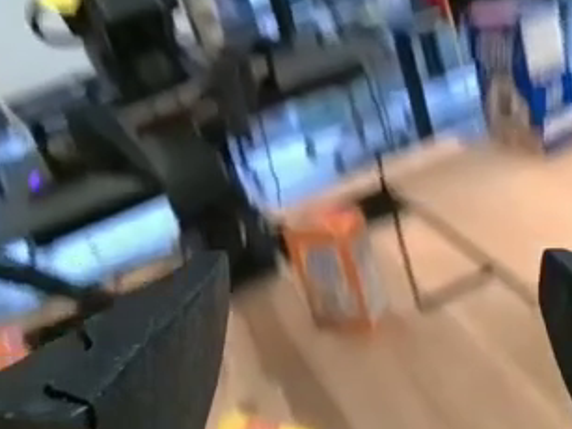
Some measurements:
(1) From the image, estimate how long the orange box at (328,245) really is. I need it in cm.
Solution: 12.7 cm.
